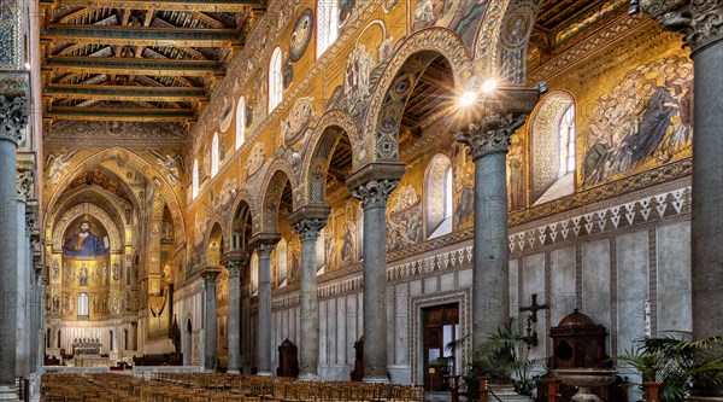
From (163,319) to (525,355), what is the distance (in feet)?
131

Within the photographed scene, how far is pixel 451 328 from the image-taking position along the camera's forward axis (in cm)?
2403

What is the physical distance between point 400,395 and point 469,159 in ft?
25.8

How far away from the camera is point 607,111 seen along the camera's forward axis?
17656 millimetres

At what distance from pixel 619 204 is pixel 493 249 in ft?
13.4

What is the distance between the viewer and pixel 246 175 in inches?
1303

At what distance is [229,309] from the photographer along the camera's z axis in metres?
35.6

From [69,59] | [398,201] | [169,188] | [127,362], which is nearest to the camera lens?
[398,201]

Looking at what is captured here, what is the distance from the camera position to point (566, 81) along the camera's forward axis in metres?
19.1

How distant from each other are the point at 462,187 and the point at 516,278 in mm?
3951

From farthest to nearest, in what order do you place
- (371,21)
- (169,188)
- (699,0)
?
(169,188)
(371,21)
(699,0)

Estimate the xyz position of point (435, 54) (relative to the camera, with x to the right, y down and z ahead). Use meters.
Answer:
(1.41, -2.77, 17.38)

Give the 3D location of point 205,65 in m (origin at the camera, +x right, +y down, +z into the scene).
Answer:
(-6.77, -5.86, 39.69)

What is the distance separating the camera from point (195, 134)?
152 feet

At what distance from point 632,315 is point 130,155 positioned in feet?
117

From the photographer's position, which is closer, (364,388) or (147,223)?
(364,388)

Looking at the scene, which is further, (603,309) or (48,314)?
(48,314)

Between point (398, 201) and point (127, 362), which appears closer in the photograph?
point (398, 201)

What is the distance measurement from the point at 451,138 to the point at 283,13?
806cm

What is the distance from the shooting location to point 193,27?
3675cm

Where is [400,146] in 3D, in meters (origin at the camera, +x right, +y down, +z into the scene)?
(1.19, -1.65, 27.84)

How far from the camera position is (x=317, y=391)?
720 inches

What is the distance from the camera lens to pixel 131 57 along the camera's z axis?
39.5 m
